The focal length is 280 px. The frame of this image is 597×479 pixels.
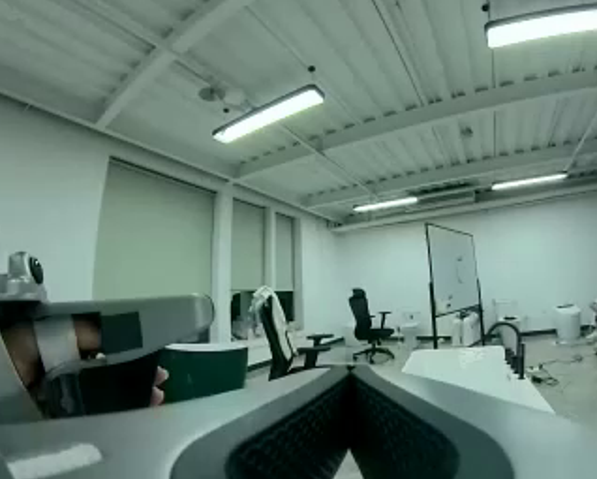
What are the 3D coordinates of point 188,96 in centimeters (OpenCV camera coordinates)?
(-105.0, -129.2, 245.3)

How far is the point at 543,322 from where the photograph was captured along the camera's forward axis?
369.6 centimetres

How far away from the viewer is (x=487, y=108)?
2.060 meters

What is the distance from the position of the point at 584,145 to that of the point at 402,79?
2979 millimetres

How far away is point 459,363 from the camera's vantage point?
1782mm

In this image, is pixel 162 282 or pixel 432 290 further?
pixel 162 282

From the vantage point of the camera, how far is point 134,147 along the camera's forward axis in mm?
3078

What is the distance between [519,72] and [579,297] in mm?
4138

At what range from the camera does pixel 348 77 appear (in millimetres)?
2186

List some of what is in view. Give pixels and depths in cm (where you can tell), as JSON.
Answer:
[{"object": "whiteboard", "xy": [453, 271], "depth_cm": 256.8}, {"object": "dark fixture", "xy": [511, 346]}, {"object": "bathtub", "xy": [474, 372], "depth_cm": 153.7}]

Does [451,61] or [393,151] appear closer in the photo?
[451,61]

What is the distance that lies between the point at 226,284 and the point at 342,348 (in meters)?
2.430

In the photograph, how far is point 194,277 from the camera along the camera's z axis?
3730mm

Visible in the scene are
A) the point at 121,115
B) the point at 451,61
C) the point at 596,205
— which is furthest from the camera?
the point at 596,205

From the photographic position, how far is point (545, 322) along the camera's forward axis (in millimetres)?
3672

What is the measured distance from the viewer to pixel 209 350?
2712 mm

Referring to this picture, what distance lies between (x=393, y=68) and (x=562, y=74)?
1601 millimetres

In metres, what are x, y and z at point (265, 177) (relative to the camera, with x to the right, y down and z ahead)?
(-0.515, -0.941, 4.336)
